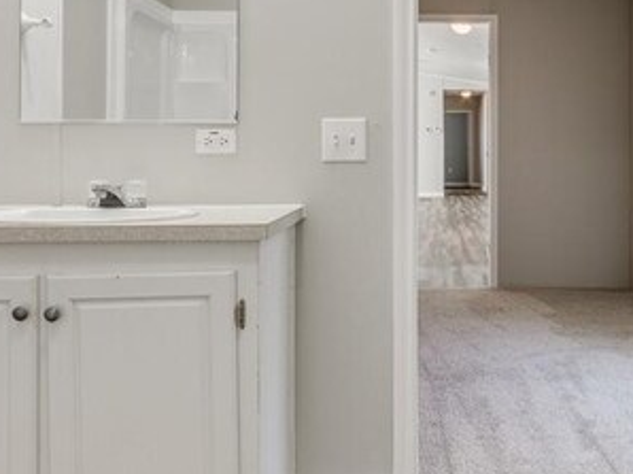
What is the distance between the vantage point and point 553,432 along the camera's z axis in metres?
2.67

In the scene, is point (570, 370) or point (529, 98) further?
point (529, 98)

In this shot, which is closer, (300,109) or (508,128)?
(300,109)

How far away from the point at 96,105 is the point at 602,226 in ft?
13.3

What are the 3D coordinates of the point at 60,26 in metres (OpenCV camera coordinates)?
(-0.73, -0.61, 2.07)

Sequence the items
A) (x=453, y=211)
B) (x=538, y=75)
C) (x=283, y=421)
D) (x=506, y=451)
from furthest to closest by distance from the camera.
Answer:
(x=453, y=211) → (x=538, y=75) → (x=506, y=451) → (x=283, y=421)

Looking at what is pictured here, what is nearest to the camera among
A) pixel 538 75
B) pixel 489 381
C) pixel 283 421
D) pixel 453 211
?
pixel 283 421

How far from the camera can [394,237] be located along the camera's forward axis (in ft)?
6.79

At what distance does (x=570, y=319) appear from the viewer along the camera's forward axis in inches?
166

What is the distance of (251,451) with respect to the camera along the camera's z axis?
1.67 metres

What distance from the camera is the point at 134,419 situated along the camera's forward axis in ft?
5.46

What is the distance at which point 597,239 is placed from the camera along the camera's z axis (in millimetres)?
5090

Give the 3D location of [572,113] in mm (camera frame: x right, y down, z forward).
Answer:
(1875, -900, 5010)

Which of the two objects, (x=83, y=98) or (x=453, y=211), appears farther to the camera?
(x=453, y=211)

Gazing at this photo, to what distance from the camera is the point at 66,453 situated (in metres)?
1.68

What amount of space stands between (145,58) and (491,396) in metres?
1.97

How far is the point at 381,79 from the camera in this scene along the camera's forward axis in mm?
2011

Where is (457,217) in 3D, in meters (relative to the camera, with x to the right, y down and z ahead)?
(2.04, -0.29, 10.14)

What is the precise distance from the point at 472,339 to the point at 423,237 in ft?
13.8

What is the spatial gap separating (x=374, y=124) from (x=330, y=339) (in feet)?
2.08

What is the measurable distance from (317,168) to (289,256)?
0.26 metres

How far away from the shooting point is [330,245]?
210 cm
